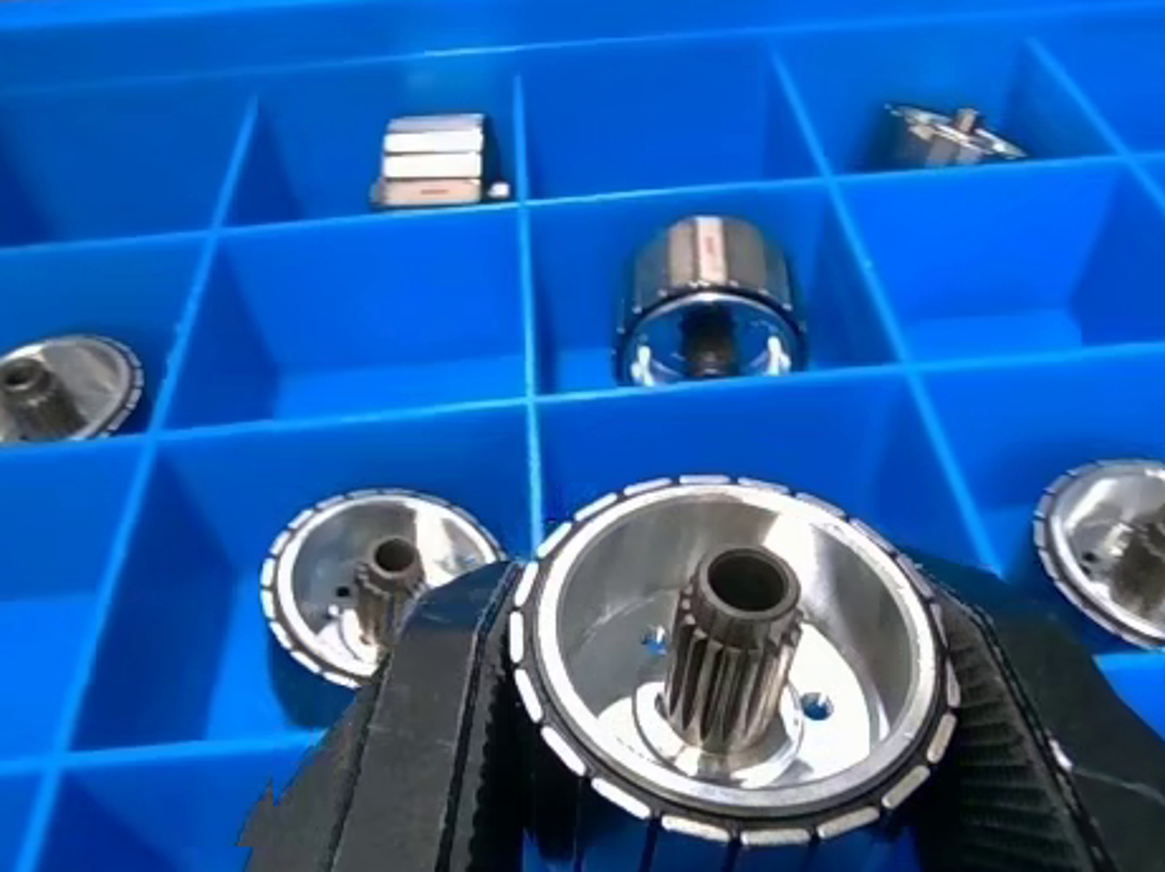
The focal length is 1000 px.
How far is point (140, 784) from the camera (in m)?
0.109
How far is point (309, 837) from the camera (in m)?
0.062
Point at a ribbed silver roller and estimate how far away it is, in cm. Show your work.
Position in the image: (731, 698)
Endpoints: (535, 735), (951, 678)
Size in pixels = √((951 − 535)² + (735 − 678)²) = 420 px
True size ≈ 3.2 cm
Distance = focal length × true size ÷ size in pixels = 1000 × 3.2 ÷ 420 = 7.6 cm
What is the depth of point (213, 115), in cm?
19.0
